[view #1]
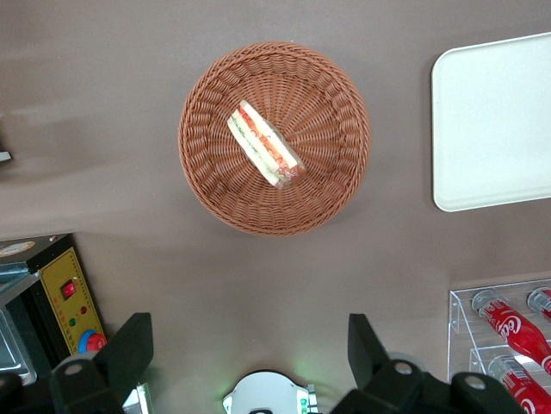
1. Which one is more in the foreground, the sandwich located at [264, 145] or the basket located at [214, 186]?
Of the sandwich located at [264, 145] and the basket located at [214, 186], the camera is closer to the sandwich.
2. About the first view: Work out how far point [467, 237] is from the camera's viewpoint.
In camera coordinates, point [467, 237] has a depth of 61.4cm.
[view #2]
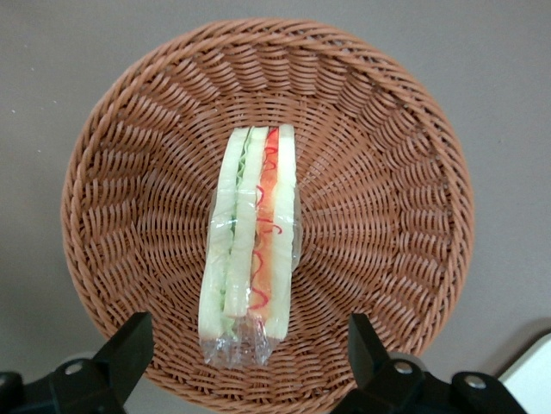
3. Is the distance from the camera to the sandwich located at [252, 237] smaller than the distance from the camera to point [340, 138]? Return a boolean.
True
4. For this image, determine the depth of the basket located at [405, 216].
The distance between the lens and the basket located at [405, 216] is 27.0cm.
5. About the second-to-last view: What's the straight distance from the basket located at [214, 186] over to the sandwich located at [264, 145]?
The basket located at [214, 186] and the sandwich located at [264, 145] sit about 13.5cm from each other.
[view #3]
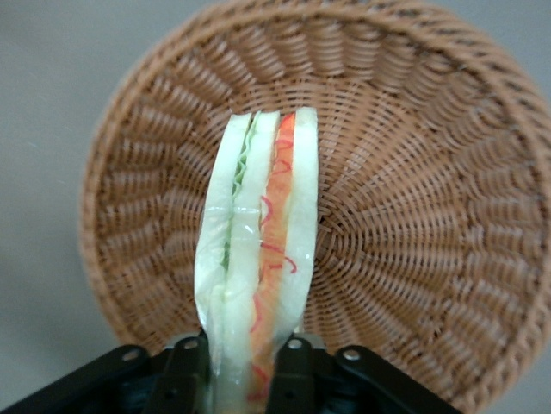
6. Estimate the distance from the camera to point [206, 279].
The z-distance from the camera to point [206, 279] is 13.3cm.
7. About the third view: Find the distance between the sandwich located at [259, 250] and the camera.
The camera sees the sandwich located at [259, 250] at a depth of 13.6cm.
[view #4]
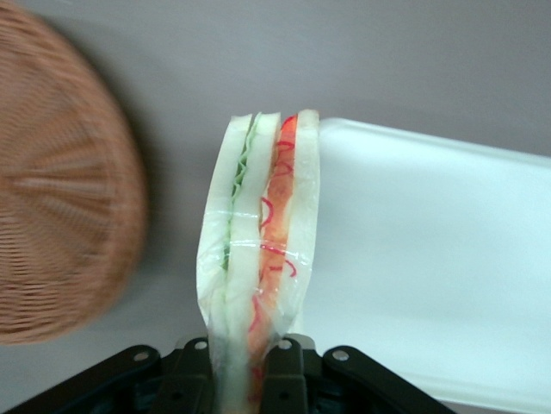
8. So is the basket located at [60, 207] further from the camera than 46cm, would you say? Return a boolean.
False
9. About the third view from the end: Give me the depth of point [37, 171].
The camera sees point [37, 171] at a depth of 28.4cm.
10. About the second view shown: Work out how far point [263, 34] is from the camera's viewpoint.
The distance from the camera to point [263, 34] is 20.9cm.
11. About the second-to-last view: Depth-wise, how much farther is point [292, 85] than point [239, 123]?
The distance from the camera to point [292, 85] minus the distance to point [239, 123] comes out to 5.1cm.
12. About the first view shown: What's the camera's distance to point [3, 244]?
The range from the camera to point [3, 244] is 59.8cm.
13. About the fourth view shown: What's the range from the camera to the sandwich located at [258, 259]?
The depth at the sandwich located at [258, 259] is 12.6cm.
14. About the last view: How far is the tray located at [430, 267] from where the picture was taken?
The tray located at [430, 267] appears at a camera distance of 31.9cm.
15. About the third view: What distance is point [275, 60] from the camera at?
Point [275, 60] has a depth from the camera of 20.3cm.
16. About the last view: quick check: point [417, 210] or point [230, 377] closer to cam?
From the camera's viewpoint, the closer of point [417, 210] and point [230, 377] is point [230, 377].
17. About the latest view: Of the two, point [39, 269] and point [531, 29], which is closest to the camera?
Between point [39, 269] and point [531, 29], the lens is nearest to point [531, 29].
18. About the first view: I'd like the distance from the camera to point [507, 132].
Point [507, 132] is at a depth of 55.2cm.
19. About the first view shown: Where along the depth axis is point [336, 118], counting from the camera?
The z-distance from the camera to point [336, 118] is 53.5cm.
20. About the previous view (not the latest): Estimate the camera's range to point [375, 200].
Seen from the camera, point [375, 200] lies at a depth of 22.7cm.
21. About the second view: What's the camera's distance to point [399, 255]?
Seen from the camera, point [399, 255] lies at a depth of 27.6cm.
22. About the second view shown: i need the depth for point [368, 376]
The z-distance from the camera to point [368, 376] is 11.5cm.
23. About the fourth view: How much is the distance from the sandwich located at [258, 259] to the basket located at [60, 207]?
Measured point to point, the sandwich located at [258, 259] and the basket located at [60, 207] are 25.9cm apart.
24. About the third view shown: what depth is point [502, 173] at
Measured from the camera, point [502, 173] is 19.0cm away.
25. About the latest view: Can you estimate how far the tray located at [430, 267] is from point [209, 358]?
Taking depth into account, point [209, 358] and the tray located at [430, 267] are 26.8cm apart.
